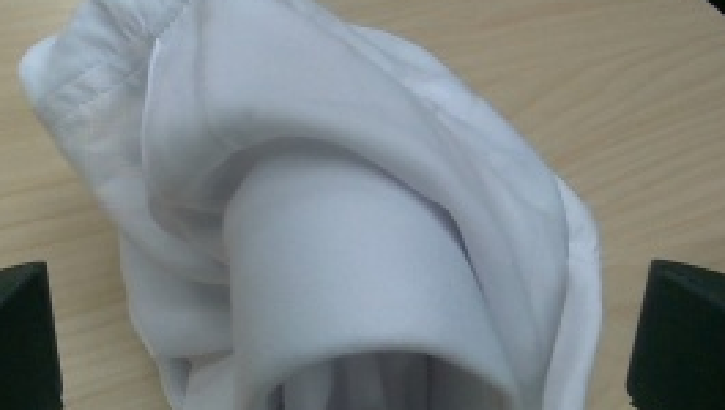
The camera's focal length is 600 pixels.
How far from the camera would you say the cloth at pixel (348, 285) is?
~7.2 centimetres.
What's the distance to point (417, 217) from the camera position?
~8.2 centimetres.
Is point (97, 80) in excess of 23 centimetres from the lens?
No.
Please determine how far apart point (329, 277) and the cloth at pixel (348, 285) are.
~0.3 centimetres.
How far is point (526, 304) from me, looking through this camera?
~9.0 centimetres.
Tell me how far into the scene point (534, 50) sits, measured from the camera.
~33.6 centimetres.
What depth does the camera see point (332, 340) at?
~6.7 centimetres.
